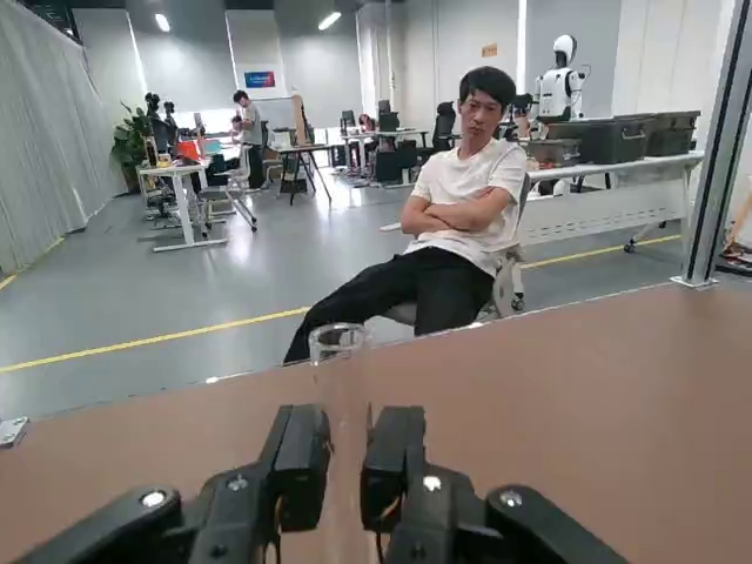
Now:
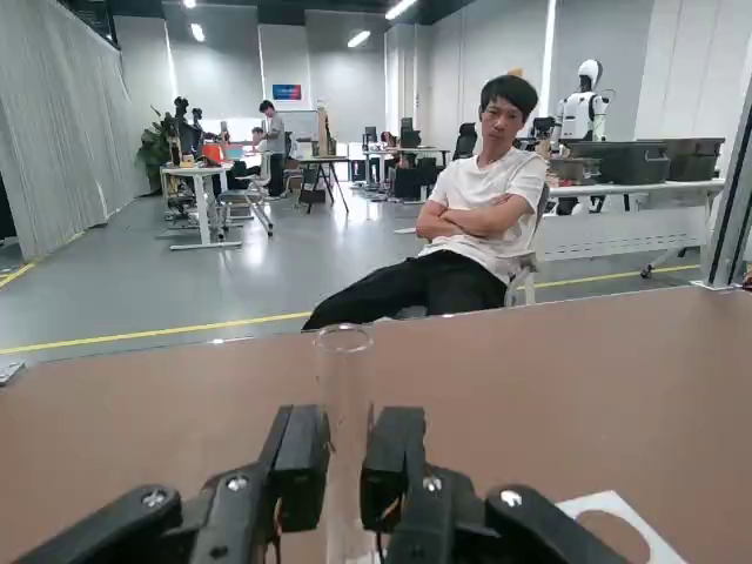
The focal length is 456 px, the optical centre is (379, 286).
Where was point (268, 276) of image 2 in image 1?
[256, 274]
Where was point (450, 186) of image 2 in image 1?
[433, 180]
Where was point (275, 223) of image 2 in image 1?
[258, 217]
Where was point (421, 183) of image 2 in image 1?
[402, 166]
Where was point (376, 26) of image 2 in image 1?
[347, 6]
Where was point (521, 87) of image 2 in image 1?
[498, 79]
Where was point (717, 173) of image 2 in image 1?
[694, 143]
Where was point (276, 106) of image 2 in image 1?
[250, 95]
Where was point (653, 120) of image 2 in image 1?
[630, 92]
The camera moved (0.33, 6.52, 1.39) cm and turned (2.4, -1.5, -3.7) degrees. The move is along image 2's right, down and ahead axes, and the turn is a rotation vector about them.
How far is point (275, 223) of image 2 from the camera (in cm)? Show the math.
Same point in image 1: (258, 217)
Lens distortion: small
Corrected for the turn = (258, 217) rotated by (-2.4, 1.5, 3.7) degrees = (275, 230)
Disparity in y = 230 - 223 = 7 px, too small to triangulate
Depth ≈ 553.4 cm
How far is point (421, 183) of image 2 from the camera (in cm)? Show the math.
Same point in image 1: (402, 166)
Lens distortion: small
Corrected for the turn = (402, 166) rotated by (-2.4, 1.5, 3.7) degrees = (421, 188)
Disparity in y = 188 - 183 = 5 px, too small to triangulate
Depth ≈ 688.7 cm
